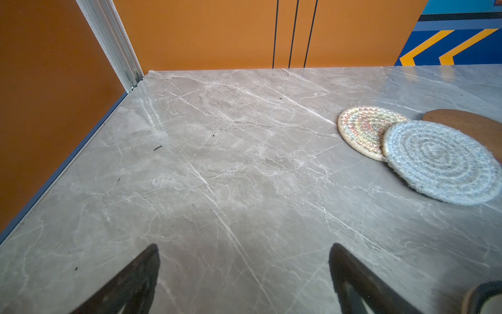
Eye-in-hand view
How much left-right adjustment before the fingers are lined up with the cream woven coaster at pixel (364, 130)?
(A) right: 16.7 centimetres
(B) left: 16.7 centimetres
(A)
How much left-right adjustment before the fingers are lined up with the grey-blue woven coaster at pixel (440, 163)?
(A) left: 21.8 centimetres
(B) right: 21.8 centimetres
(B)
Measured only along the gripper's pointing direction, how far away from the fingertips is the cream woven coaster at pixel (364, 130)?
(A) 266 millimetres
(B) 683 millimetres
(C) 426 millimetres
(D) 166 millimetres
(D)
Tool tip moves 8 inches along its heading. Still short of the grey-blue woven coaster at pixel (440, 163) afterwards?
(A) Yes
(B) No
(B)
